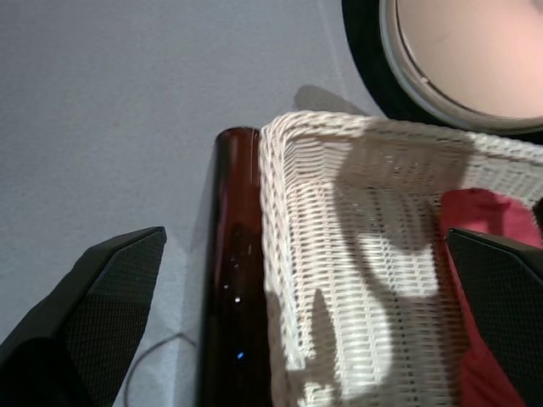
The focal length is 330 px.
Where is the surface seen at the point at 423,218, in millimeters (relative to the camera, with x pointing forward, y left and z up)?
(272, -127, -10)

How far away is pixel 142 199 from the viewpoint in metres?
0.597

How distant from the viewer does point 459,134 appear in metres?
0.231

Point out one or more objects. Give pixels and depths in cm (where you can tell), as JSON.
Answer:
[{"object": "wicker wall", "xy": [283, 280], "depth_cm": 17.6}, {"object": "round glass door", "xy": [461, 50]}]

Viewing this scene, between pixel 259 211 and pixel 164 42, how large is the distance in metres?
0.713

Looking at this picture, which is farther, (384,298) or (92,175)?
(92,175)

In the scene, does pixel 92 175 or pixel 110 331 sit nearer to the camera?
pixel 110 331

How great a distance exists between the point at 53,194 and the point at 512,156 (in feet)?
2.179

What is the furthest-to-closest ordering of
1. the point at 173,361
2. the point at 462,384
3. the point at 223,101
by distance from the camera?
1. the point at 223,101
2. the point at 173,361
3. the point at 462,384

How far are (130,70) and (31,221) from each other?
37.6cm

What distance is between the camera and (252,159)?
24.4 centimetres

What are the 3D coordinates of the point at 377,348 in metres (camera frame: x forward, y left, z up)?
(0.226, -0.074, -0.098)

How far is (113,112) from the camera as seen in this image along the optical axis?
67.3 cm

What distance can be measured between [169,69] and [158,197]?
31.9cm

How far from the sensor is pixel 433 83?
0.347 metres

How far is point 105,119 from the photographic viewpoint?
66.5 cm

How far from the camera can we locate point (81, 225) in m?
0.567

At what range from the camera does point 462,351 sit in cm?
23.6
